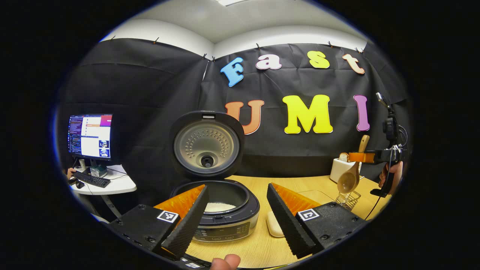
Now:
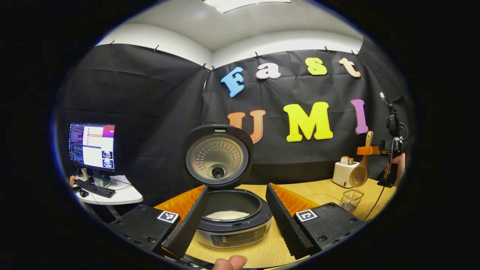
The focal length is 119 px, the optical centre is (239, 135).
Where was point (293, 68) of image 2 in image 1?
[295, 60]
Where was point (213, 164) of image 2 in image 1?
[202, 152]
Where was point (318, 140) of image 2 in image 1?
[317, 134]
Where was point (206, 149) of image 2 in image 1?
[194, 136]
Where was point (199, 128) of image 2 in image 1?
[187, 114]
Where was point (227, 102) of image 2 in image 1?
[226, 92]
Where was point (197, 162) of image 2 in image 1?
[186, 149]
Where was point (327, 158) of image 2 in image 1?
[326, 153]
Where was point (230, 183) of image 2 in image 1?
[220, 173]
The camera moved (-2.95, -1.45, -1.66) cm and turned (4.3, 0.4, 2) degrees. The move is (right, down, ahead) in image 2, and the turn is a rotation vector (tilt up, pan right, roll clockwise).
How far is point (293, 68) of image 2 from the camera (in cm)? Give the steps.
In image 1: (295, 60)
Lens distortion: too large to triangulate
Depth ≈ 74.4 cm
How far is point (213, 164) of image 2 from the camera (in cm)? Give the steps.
In image 1: (202, 152)
Lens distortion: small
With the camera's turn undone = (202, 152) rotated by (-4.3, -0.4, -2) degrees = (201, 163)
Parallax in x = 201 − 213 = -12 px
Pixels from centre = 201 − 239 = -38 px
Depth = (focal length × move right − pixels from centre × move ahead) ÷ parallax = (119 × (-2.95) − (-38) × (-1.66)) ÷ (-12) = (-351.05 − 63.08) ÷ (-12) = -414.13 ÷ (-12) = 34.5 cm
